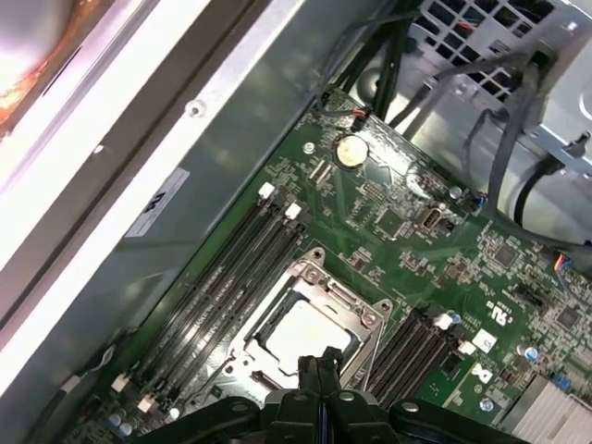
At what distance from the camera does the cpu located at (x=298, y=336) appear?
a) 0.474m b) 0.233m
b
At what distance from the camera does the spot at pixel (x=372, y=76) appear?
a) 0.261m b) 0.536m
a
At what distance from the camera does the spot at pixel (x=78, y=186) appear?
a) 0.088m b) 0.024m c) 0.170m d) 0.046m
a
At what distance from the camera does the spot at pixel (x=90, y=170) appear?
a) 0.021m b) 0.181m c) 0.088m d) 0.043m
c
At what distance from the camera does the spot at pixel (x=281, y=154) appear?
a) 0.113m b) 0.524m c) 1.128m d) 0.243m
d
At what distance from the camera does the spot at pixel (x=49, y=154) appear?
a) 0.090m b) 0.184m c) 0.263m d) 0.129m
c
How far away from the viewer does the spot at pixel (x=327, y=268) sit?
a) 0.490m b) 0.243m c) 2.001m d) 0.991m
b
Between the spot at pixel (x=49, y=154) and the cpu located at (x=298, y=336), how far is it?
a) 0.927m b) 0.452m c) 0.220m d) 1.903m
c
